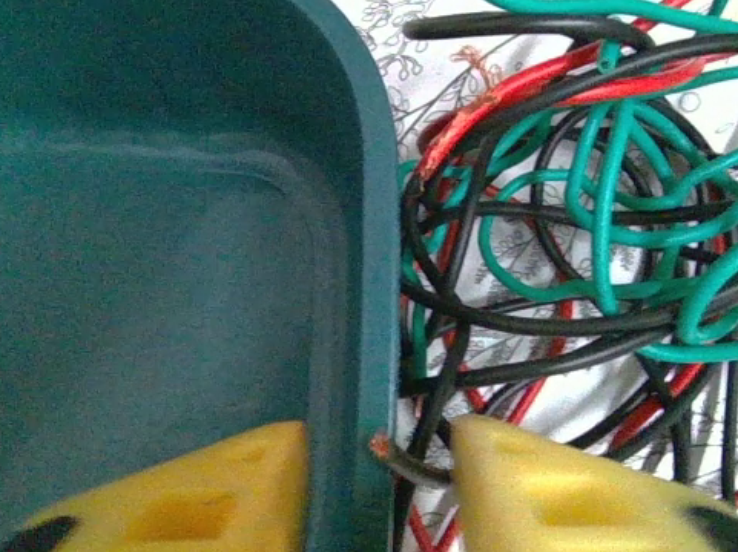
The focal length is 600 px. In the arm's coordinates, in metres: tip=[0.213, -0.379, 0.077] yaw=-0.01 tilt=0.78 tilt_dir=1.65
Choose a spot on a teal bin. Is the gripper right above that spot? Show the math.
Teal bin: pixel (137, 233)
Where the gripper would land: (380, 449)
Error right in the picture ≈ -0.072 m
Error up in the picture ≈ 0.055 m
Picture right, in the arm's axes = (cos(yaw), sin(yaw)) = (cos(-0.01), sin(-0.01)) = (1.000, -0.010)
Picture up, in the arm's axes = (-sin(yaw), cos(yaw)) = (0.010, 1.000)
Move = error right × picture right + error up × picture up = -0.072 × (1.000, -0.010) + 0.055 × (0.010, 1.000) = (-0.071, 0.056) m
Target = tip + move = (0.213, -0.379) + (-0.071, 0.056) = (0.142, -0.323) m
Distance to move = √((-0.071)² + 0.056²) = 0.090 m
Lined up (within 0.02 m)? 0.090 ≥ 0.02, so no
